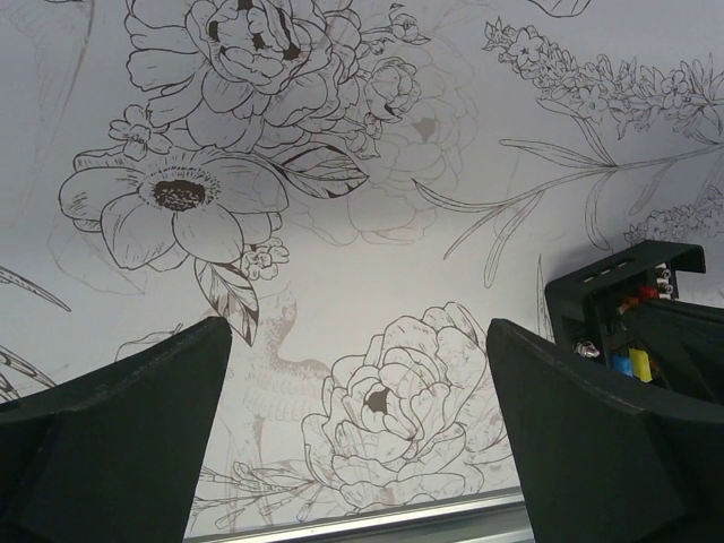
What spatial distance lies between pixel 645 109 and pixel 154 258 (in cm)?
29.5

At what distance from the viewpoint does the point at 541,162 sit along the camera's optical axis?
257 millimetres

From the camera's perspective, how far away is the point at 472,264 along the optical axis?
257 mm

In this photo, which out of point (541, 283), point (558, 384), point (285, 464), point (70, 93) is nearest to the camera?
point (558, 384)

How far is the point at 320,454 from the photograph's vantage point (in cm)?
25.3

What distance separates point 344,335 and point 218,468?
0.325ft

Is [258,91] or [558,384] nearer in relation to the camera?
[558,384]

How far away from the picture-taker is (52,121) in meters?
0.191

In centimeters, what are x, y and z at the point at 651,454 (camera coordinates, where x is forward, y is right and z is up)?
(6.5, 4.3, -2.7)

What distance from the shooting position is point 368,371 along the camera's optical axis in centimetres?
25.2

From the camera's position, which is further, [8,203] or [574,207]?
[574,207]

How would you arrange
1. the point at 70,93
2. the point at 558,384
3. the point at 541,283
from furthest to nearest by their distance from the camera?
1. the point at 541,283
2. the point at 70,93
3. the point at 558,384

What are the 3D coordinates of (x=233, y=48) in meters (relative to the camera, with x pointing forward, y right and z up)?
(0.204, -0.060, 0.105)

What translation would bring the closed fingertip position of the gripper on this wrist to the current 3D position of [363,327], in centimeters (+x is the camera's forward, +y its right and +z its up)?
(9.6, 0.7, -1.2)

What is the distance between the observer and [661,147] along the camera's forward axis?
0.909 feet

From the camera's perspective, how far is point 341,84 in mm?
220

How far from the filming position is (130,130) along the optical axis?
199mm

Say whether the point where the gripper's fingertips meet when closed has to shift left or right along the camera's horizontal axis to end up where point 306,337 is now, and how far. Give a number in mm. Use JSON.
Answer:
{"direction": "left", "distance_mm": 24}

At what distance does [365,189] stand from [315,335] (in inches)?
3.24

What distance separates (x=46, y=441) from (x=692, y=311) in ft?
0.837

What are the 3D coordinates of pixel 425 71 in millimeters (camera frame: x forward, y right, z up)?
(230, 33, 105)

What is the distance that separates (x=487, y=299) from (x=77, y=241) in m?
0.216

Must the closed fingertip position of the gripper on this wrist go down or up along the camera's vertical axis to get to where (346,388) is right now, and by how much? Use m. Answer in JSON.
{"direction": "down", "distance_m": 0.047}

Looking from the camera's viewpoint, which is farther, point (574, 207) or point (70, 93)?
point (574, 207)

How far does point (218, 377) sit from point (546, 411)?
0.095m

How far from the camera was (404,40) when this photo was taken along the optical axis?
224 millimetres

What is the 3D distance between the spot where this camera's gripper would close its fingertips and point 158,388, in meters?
0.065
